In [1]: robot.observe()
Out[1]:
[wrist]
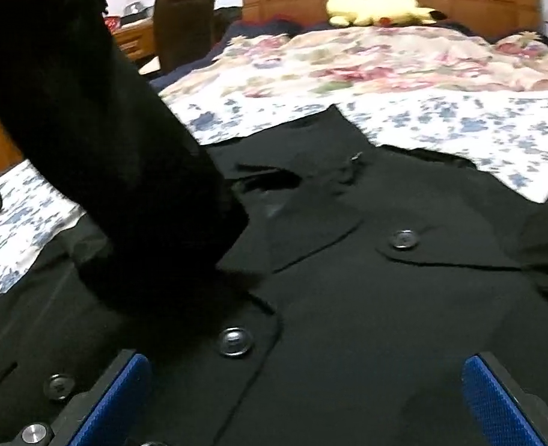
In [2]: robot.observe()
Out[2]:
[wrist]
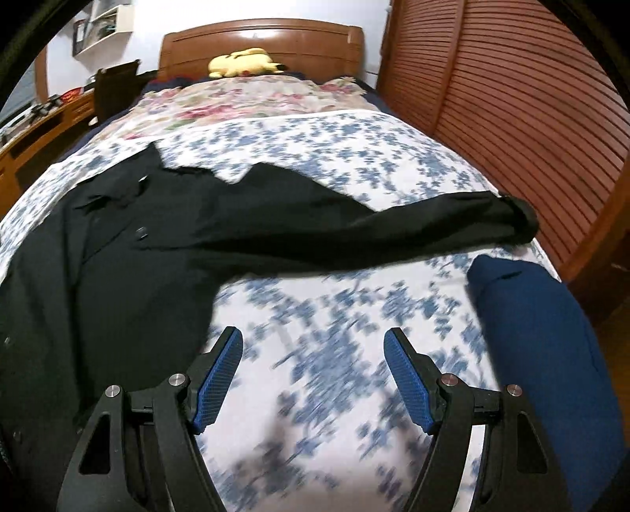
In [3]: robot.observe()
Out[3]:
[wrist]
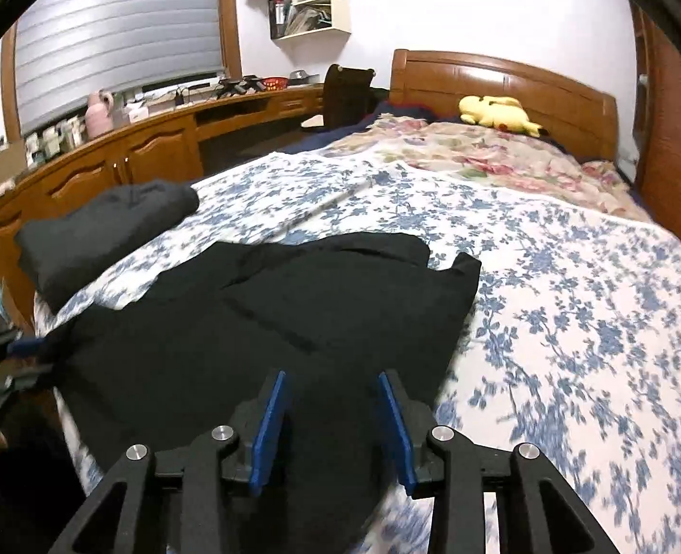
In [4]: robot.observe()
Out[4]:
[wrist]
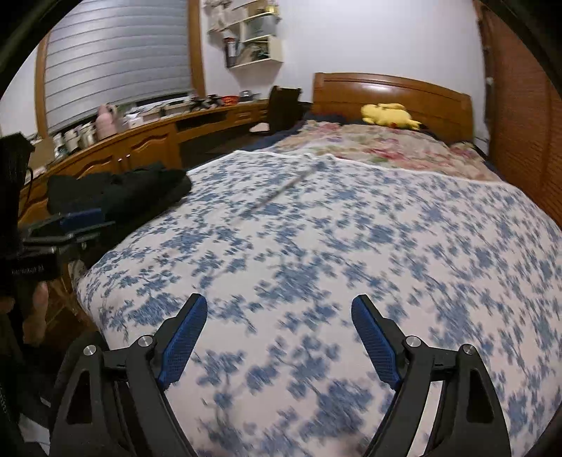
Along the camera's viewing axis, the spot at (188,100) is 142.7cm out.
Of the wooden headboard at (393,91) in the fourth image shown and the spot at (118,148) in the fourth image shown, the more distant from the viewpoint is the wooden headboard at (393,91) in the fourth image shown.
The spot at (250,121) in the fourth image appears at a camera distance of 163.9cm.
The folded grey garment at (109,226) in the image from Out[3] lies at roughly 42.5cm from the camera.
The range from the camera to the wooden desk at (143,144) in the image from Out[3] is 90.2cm.
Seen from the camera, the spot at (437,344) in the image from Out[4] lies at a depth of 19.1cm.
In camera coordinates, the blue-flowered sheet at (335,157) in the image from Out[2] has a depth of 37.2cm.
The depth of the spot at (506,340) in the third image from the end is 15.3cm.
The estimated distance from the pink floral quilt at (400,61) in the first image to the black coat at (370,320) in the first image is 100.1cm.
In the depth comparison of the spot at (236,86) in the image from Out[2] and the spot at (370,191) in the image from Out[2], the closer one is the spot at (370,191) in the image from Out[2].
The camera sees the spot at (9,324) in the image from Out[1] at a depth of 25.1cm.
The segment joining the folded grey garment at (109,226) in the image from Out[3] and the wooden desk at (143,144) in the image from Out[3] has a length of 71.7cm.
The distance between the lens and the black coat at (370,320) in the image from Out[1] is 21.7cm.
